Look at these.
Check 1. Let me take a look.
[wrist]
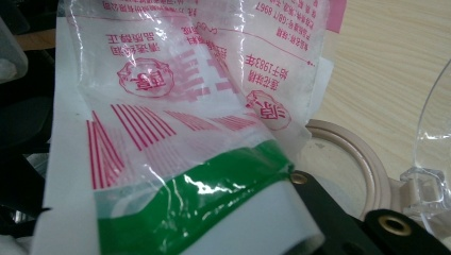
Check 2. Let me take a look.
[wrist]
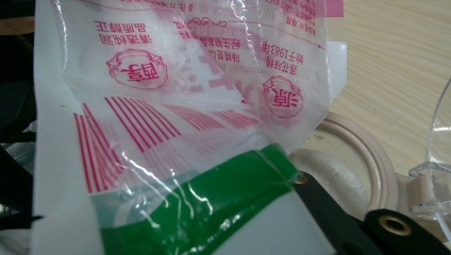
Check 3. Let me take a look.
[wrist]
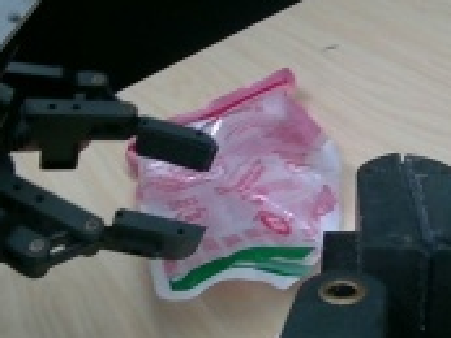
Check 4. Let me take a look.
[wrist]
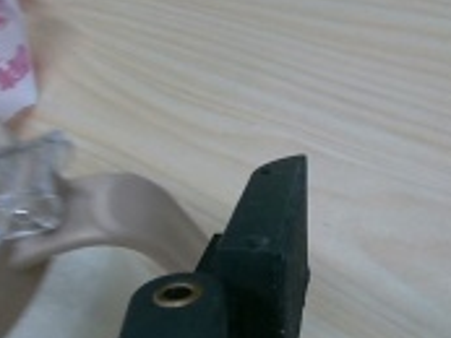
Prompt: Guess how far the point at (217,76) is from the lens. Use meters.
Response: 0.283

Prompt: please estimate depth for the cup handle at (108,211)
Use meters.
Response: 0.130

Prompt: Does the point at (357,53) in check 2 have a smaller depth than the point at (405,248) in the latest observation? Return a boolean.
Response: False

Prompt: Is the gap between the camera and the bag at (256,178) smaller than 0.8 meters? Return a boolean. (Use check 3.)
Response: True

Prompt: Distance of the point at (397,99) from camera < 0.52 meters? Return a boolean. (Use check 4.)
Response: True

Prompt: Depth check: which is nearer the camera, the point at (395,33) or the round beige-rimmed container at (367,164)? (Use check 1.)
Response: round beige-rimmed container at (367,164)

